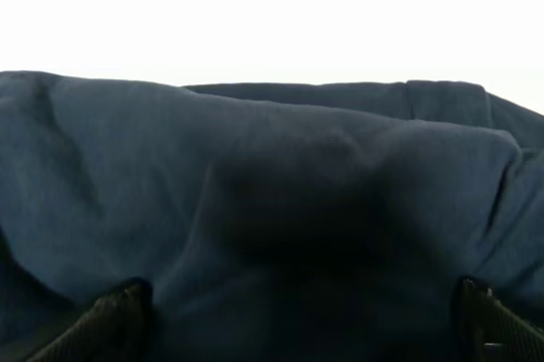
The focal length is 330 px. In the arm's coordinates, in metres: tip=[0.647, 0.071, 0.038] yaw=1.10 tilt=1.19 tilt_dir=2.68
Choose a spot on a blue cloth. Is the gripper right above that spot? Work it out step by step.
Blue cloth: at (303, 212)
Where the gripper would land: (299, 306)
Offset right in the picture ≈ 0.001 m
Offset up in the picture ≈ 0.022 m
Picture right, in the arm's axes = (cos(yaw), sin(yaw)) = (cos(1.10), sin(1.10)) = (0.454, 0.891)
Picture up, in the arm's axes = (-sin(yaw), cos(yaw)) = (-0.891, 0.454)
Move = offset right · picture right + offset up · picture up = 0.001 · (0.454, 0.891) + 0.022 · (-0.891, 0.454) = (-0.019, 0.011) m
Goal = tip + move = (0.647, 0.071) + (-0.019, 0.011) = (0.628, 0.082) m
Distance to move = √((-0.019)² + 0.011²) = 0.022 m
Lined up (within 0.02 m)? 0.022 ≥ 0.02, so no
